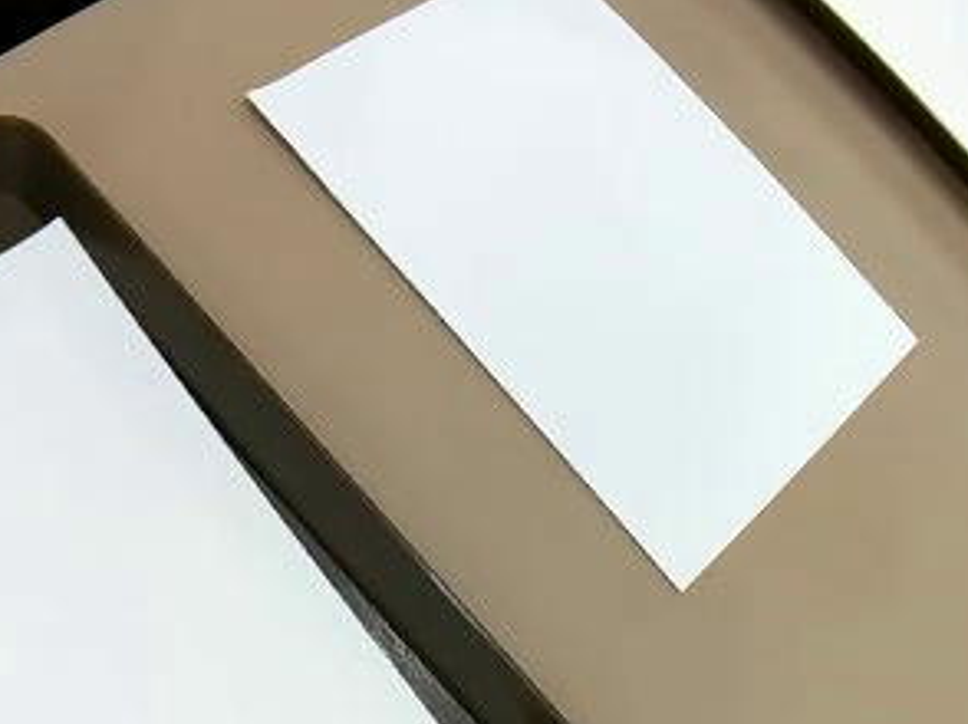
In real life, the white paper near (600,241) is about 29.3 centimeters long.
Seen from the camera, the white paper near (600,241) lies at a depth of 54.9 centimeters.
